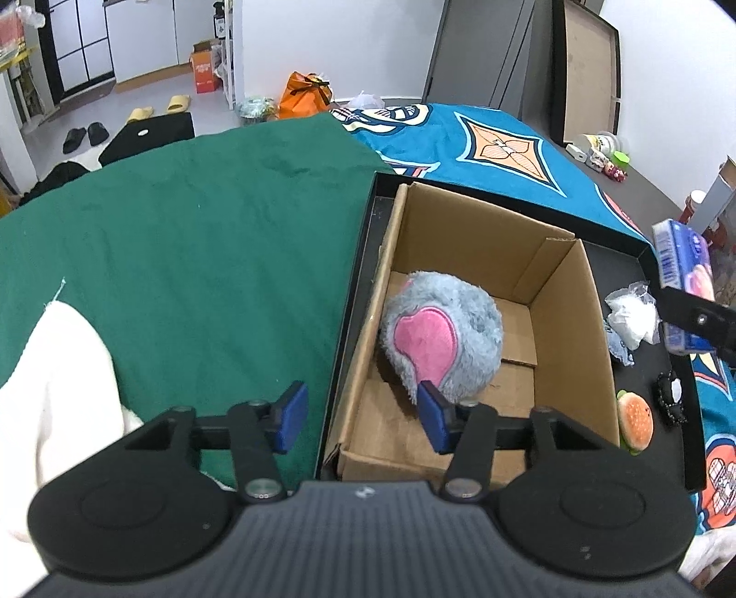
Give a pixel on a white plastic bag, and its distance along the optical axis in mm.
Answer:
(630,313), 280 mm

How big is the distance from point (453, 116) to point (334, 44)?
99.7 centimetres

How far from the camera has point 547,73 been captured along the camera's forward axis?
1.934 ft

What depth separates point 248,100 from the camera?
1149mm

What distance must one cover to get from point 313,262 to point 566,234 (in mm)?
234

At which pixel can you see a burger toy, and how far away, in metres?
(637,421), 0.222 metres

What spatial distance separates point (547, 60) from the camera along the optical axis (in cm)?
56.7

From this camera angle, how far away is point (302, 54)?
113.0 centimetres

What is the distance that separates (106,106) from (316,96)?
5.507 feet

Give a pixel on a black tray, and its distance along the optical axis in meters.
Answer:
(644, 249), 0.375 meters

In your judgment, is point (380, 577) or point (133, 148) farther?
point (133, 148)

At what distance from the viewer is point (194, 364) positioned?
10.11 inches

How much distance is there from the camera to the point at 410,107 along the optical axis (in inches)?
22.22

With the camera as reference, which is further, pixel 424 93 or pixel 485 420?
pixel 424 93

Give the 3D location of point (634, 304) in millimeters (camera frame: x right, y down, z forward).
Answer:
(320, -2, 308)

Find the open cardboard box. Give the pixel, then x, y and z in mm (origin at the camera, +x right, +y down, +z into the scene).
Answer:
(594,331), at (158, 18, 194)

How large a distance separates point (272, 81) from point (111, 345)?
1348 millimetres

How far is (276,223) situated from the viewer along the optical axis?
357mm

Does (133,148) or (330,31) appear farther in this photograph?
(330,31)

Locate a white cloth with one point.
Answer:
(55, 391)

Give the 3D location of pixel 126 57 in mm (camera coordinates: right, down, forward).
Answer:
(-1640, -1726, 1452)

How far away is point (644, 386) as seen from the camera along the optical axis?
0.910 feet
